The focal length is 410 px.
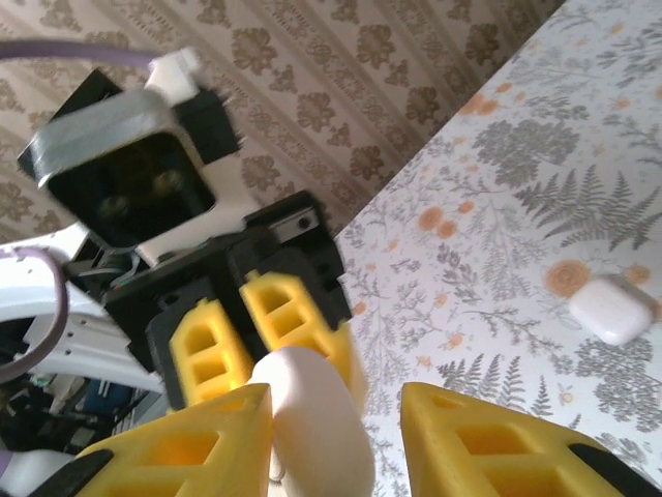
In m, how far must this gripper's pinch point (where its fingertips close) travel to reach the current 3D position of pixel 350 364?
0.033

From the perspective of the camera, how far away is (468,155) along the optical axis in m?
0.594

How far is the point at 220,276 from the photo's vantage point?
16.2 cm

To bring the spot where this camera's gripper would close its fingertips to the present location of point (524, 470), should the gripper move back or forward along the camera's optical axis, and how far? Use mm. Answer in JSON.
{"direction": "back", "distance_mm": 35}

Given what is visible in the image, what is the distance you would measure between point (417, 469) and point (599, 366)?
0.340 metres

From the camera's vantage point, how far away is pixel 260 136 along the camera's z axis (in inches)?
26.53

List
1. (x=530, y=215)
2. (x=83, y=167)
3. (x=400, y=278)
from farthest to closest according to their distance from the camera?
(x=400, y=278), (x=530, y=215), (x=83, y=167)

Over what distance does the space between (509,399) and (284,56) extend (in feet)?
1.827

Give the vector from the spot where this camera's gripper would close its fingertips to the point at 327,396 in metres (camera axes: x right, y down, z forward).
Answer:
(-0.003, 0.000, 0.003)

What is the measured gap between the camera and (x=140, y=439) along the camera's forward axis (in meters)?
0.067

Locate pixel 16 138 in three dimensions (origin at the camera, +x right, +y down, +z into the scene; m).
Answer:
(-0.457, -0.158, 0.574)

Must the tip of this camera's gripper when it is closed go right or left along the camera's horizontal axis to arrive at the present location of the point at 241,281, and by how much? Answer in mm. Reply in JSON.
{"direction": "left", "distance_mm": 35}

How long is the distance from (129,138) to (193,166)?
0.021 meters

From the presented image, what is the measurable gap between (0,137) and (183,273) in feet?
1.997

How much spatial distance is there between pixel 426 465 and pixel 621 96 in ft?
1.799

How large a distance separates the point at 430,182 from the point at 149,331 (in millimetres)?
541

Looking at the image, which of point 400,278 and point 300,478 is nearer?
point 300,478

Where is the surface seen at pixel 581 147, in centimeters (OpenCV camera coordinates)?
(28.9, -11.7, 46.6)

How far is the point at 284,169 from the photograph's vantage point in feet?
2.346

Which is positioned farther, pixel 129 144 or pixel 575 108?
pixel 575 108

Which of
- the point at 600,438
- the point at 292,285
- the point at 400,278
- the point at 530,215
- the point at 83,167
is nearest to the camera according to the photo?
the point at 83,167

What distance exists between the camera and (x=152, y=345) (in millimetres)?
139

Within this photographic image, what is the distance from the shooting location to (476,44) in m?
0.693

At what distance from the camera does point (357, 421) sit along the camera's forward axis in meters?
0.097

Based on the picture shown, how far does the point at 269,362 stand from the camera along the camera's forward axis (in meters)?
0.106

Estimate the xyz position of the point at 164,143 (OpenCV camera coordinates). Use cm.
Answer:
(-4.9, -3.0, 11.6)

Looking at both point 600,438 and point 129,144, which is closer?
point 129,144
